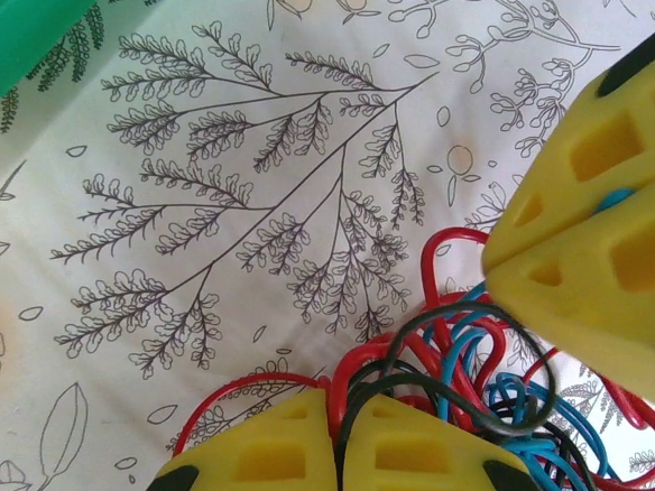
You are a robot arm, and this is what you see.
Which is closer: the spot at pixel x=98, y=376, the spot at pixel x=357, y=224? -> The spot at pixel x=98, y=376.
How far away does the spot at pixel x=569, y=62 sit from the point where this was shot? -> 14.7 cm.
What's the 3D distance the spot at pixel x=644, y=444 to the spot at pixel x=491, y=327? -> 8.9 cm.
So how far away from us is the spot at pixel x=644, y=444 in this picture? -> 15.0 cm.
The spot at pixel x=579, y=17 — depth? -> 14.9 cm.
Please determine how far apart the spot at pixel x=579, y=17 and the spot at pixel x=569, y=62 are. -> 1.7 cm.
